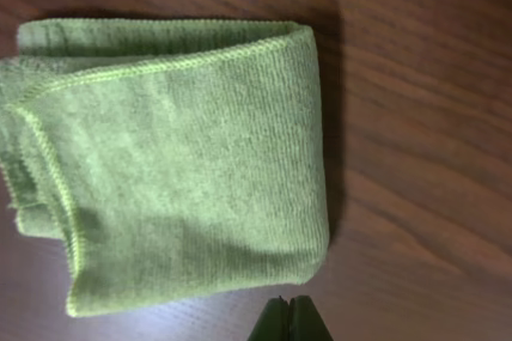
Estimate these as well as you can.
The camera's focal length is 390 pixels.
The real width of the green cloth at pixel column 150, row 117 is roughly 6.2 in.
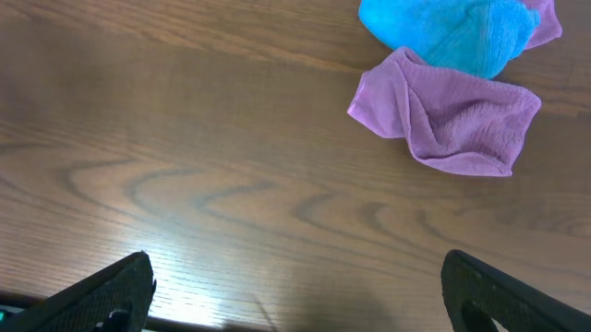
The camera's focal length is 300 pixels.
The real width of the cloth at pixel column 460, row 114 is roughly 5.0 in.
